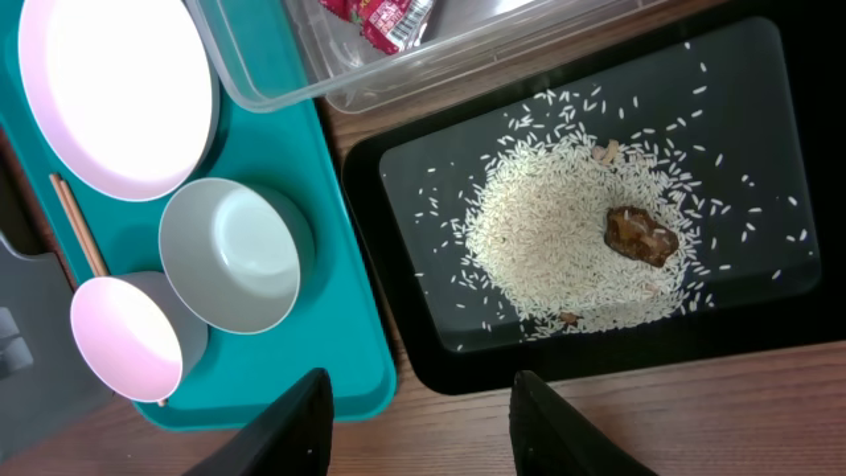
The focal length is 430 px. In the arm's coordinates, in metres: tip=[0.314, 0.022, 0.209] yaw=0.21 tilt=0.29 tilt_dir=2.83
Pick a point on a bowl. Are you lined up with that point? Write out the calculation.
Bowl: at (235, 242)
Spot straight below the gripper: (500, 201)
Gap right in the picture ≈ -0.216 m
Gap up in the picture ≈ -0.046 m
Picture right, in the arm's axes = (cos(yaw), sin(yaw)) = (cos(0.21), sin(0.21)) = (0.978, 0.208)
Picture up, in the arm's axes = (-sin(yaw), cos(yaw)) = (-0.208, 0.978)
Move = gap right × picture right + gap up × picture up = -0.216 × (0.978, 0.208) + (-0.046) × (-0.208, 0.978) = (-0.202, -0.090) m
New position = tip + move = (0.314, 0.022) + (-0.202, -0.090) = (0.112, -0.068) m
Distance to move = √((-0.202)² + (-0.090)²) = 0.221 m
Lined up (within 0.02 m)? 0.221 ≥ 0.02, so no
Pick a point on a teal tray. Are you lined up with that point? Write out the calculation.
Teal tray: at (271, 152)
Spot straight below the gripper: (500, 201)
Gap right in the picture ≈ -0.178 m
Gap up in the picture ≈ 0.029 m
Picture right, in the arm's axes = (cos(yaw), sin(yaw)) = (cos(0.21), sin(0.21)) = (0.978, 0.208)
Picture up, in the arm's axes = (-sin(yaw), cos(yaw)) = (-0.208, 0.978)
Move = gap right × picture right + gap up × picture up = -0.178 × (0.978, 0.208) + 0.029 × (-0.208, 0.978) = (-0.180, -0.009) m
New position = tip + move = (0.314, 0.022) + (-0.180, -0.009) = (0.134, 0.013) m
Distance to move = √((-0.180)² + (-0.009)²) = 0.180 m
Lined up (within 0.02 m)? 0.180 ≥ 0.02, so no
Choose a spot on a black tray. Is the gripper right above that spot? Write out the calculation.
Black tray: at (744, 328)
Spot straight below the gripper: (500, 201)
Gap right in the picture ≈ 0.154 m
Gap up in the picture ≈ -0.066 m
Picture right, in the arm's axes = (cos(yaw), sin(yaw)) = (cos(0.21), sin(0.21)) = (0.978, 0.208)
Picture up, in the arm's axes = (-sin(yaw), cos(yaw)) = (-0.208, 0.978)
Move = gap right × picture right + gap up × picture up = 0.154 × (0.978, 0.208) + (-0.066) × (-0.208, 0.978) = (0.164, -0.033) m
New position = tip + move = (0.314, 0.022) + (0.164, -0.033) = (0.478, -0.011) m
Distance to move = √(0.164² + (-0.033)²) = 0.167 m
Lined up (within 0.02 m)? 0.167 ≥ 0.02, so no
